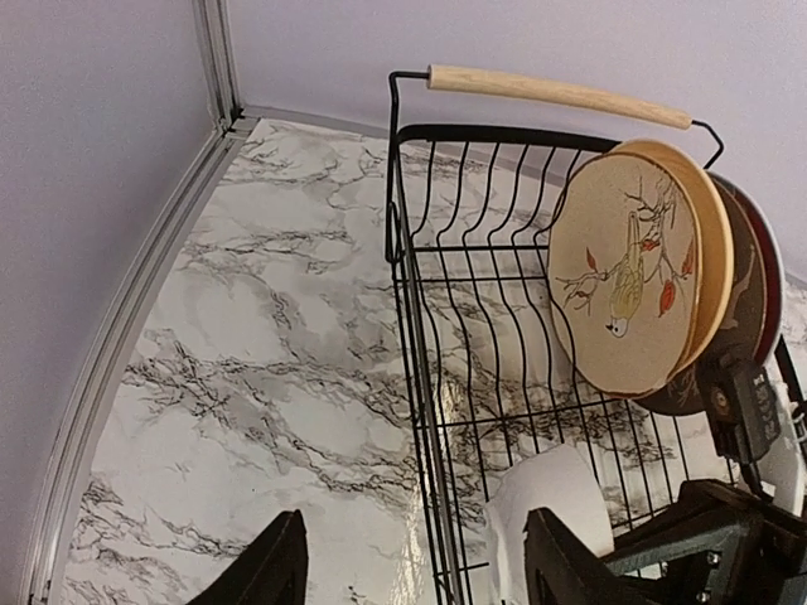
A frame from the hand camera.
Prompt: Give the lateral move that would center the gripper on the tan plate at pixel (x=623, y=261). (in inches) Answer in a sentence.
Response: Measured sideways from the fingers, the position of the tan plate at pixel (x=623, y=261) is 6.7 inches to the right.

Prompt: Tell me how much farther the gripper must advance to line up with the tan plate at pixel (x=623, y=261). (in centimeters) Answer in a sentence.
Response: Along where the gripper points, the separation between its tips and the tan plate at pixel (x=623, y=261) is 24.3 centimeters.

